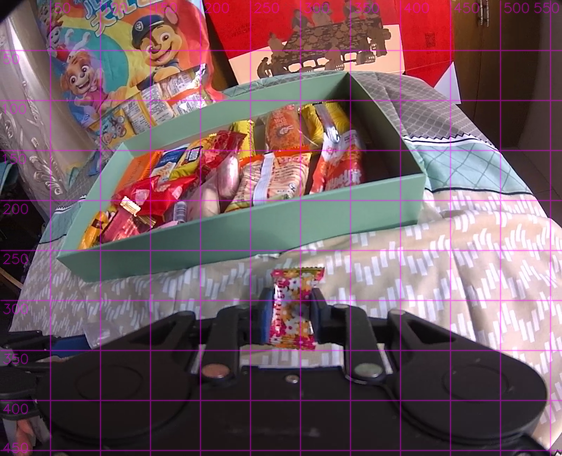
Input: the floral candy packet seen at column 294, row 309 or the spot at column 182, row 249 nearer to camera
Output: Closer: the floral candy packet seen at column 294, row 309
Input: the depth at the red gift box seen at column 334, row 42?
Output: The camera is 16.1 inches from the red gift box seen at column 334, row 42.
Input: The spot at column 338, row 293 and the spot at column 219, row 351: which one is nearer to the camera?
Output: The spot at column 219, row 351, I think.
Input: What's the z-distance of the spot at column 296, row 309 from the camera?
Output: The camera is 5.3 inches from the spot at column 296, row 309.
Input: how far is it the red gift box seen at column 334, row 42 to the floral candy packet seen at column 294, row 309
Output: approx 19.8 inches
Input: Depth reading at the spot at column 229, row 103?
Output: 13.3 inches, roughly.
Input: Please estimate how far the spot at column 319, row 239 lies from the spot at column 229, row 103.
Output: Somewhere around 10.1 inches.
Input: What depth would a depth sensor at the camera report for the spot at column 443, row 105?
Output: It's 12.6 inches away.
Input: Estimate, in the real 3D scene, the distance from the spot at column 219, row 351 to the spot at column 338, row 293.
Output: roughly 5.2 inches
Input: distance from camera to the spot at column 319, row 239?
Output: That's 8.1 inches.
